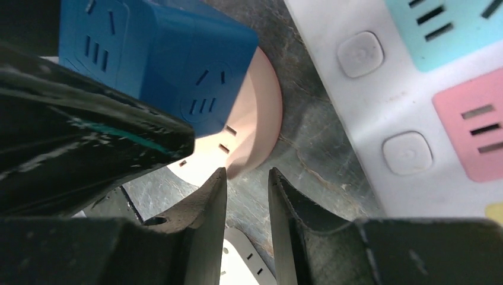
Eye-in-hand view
[request] For which would a laser rangefinder at the camera measure a longer light flight time: the pink socket located at (x=255, y=113) or the cube located at (x=160, y=53)? Return JSON.
[reply] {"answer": "the pink socket"}
[request] Would the pink socket located at (x=255, y=113) lead if the pink socket located at (x=255, y=113) and the cube located at (x=160, y=53) got reeled in toward the camera together? Return JSON.
[reply] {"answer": "no"}
[request] To move the cube located at (x=160, y=53) closer to the middle of the picture, which way would it have to go, right or left? Return JSON.
[reply] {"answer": "right"}
[request] Which direction, left or right, in the image should the cube located at (x=160, y=53) be carried to place it onto the pink socket located at (x=255, y=113)? Return JSON.
[reply] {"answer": "right"}
